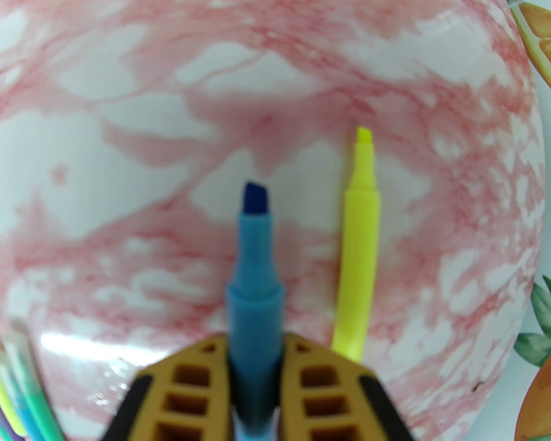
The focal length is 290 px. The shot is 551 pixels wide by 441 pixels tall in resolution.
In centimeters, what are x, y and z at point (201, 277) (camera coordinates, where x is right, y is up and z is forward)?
(-2.2, -2.7, 11.0)

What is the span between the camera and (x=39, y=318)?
96 millimetres

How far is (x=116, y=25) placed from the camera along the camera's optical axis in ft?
0.308

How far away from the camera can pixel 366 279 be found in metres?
0.109

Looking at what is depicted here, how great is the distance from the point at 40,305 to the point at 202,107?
0.116 meters

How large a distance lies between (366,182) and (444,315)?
111 millimetres

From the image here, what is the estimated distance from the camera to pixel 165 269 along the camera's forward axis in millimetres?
107

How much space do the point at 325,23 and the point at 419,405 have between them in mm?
256

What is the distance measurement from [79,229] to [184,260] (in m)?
0.046

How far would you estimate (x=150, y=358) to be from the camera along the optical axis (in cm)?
10.8

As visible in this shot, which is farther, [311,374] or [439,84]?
[439,84]

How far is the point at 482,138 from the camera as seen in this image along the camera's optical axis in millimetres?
136

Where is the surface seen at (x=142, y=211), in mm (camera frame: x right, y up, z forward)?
(-44, -1, 104)

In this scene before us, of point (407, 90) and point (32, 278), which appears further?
point (407, 90)

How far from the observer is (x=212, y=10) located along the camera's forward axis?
101mm

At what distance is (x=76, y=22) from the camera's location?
0.089 metres

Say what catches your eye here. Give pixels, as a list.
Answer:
- blue pen (253, 276)
